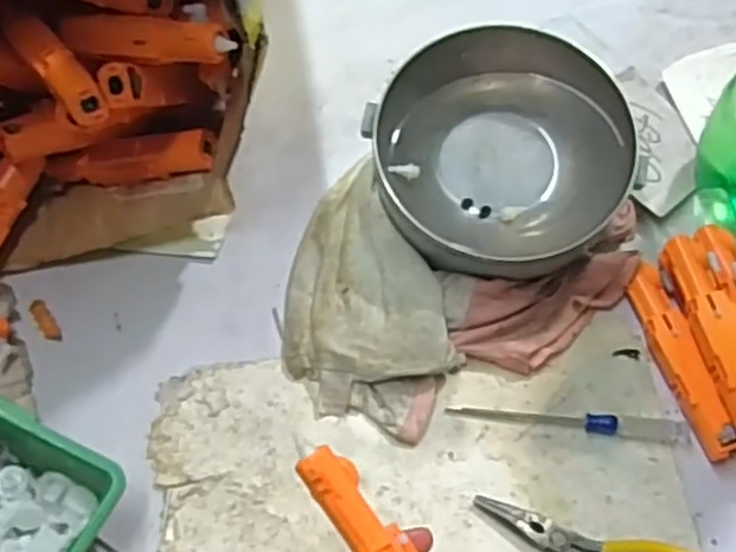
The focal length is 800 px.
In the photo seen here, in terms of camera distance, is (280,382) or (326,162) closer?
(280,382)

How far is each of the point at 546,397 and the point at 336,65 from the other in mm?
277

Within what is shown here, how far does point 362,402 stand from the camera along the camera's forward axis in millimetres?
436

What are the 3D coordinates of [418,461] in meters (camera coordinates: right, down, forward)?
(0.027, 0.098, 0.423)

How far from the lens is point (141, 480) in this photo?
1.384 ft

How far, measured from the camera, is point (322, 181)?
1.694 feet

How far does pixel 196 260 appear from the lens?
49.1 cm

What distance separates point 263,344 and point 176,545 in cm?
11.7

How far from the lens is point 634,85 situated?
522 mm

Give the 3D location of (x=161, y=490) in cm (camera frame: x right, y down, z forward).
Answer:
(-10.6, 11.0, 41.9)

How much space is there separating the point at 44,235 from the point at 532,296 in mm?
293

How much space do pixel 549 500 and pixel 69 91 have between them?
317 mm

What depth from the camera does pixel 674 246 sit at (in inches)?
17.53

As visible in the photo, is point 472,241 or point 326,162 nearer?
point 472,241

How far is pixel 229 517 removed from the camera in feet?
1.351

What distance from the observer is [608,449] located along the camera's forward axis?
0.420 meters

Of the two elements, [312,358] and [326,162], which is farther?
[326,162]

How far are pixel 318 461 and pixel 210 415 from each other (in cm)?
16.6

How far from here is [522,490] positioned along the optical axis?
41.3 centimetres

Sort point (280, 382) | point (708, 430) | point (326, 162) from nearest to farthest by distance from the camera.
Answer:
point (708, 430)
point (280, 382)
point (326, 162)

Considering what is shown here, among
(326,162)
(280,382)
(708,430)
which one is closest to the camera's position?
(708,430)

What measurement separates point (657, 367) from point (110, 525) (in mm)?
302

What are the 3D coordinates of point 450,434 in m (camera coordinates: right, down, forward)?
(0.045, 0.085, 0.429)
